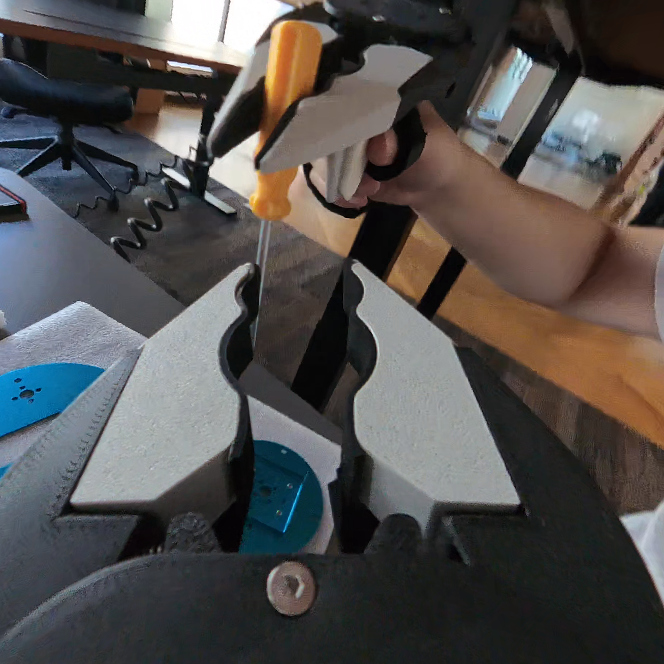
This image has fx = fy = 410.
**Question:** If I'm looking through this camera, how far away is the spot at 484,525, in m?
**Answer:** Roughly 0.065 metres from the viewpoint.

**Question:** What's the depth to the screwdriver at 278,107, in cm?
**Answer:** The camera is 14.0 centimetres from the screwdriver at 278,107.

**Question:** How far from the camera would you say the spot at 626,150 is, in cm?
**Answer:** Its depth is about 461.6 centimetres.

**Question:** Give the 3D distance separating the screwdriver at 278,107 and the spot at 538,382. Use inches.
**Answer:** Around 79.1 inches.

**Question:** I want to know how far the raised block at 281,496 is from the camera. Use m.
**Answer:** Looks like 0.279 metres.

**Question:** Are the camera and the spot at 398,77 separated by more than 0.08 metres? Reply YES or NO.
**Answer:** YES

